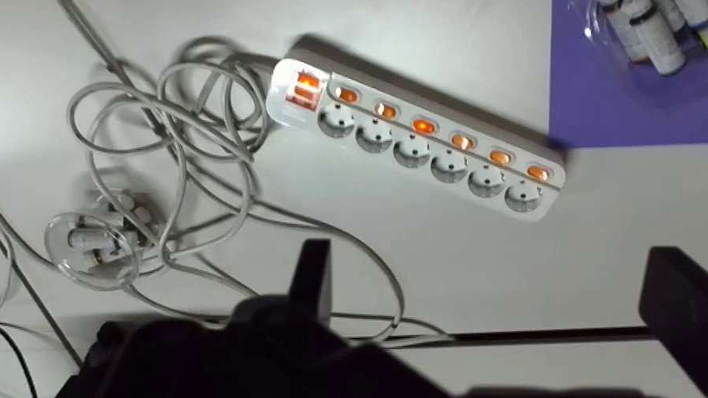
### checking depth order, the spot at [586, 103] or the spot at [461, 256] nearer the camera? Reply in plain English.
Weighing the spot at [586, 103] against the spot at [461, 256] for camera distance, the nearer is the spot at [586, 103].

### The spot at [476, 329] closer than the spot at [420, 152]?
no

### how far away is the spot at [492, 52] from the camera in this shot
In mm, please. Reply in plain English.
Relative to the camera, the spot at [492, 52] sits at a depth of 566 millimeters.

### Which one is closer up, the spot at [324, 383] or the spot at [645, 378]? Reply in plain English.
Between the spot at [324, 383] and the spot at [645, 378], the lens is nearest to the spot at [324, 383].

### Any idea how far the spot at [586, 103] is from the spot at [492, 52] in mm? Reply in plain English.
As the crow flies, the spot at [586, 103] to the spot at [492, 52] is 108 millimeters.

